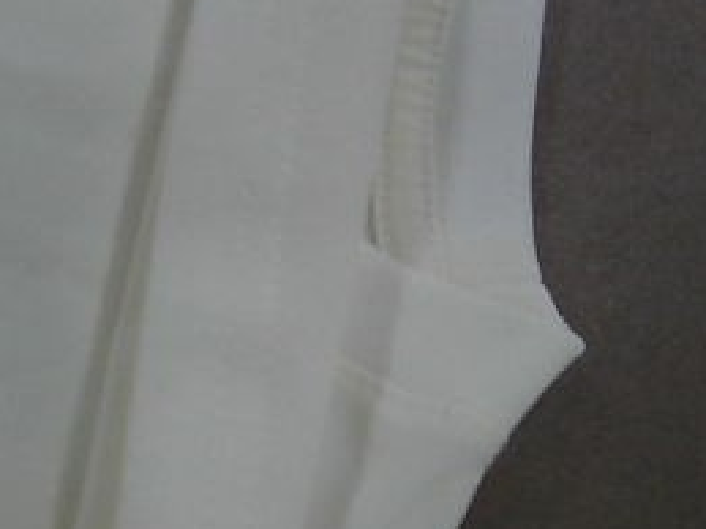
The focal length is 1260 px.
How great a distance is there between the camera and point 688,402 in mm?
216

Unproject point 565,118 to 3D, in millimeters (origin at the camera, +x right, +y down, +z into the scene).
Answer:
(38, -26, 233)

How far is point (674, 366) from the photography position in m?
0.22

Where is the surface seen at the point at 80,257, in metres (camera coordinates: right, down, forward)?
(-0.044, -0.001, 0.200)

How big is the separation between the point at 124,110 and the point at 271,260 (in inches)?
1.42

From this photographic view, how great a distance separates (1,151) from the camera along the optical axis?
0.20m

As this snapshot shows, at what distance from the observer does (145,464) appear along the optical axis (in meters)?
0.19

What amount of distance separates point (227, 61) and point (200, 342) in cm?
5.2

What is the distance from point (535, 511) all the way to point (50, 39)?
11.3 cm

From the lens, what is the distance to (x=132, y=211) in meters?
0.20

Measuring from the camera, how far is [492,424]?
0.670ft

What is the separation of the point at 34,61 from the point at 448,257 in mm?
77

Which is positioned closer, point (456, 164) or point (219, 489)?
point (219, 489)

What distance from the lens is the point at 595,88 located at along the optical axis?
23.7 cm

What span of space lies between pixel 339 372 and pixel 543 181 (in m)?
0.05

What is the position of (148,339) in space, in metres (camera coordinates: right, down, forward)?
(-0.032, 0.012, 0.197)

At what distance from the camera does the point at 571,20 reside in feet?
0.80

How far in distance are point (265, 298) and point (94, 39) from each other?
55 mm

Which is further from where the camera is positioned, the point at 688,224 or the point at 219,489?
the point at 688,224

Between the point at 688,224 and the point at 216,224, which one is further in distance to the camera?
the point at 688,224

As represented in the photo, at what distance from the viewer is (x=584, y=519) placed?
0.20 meters
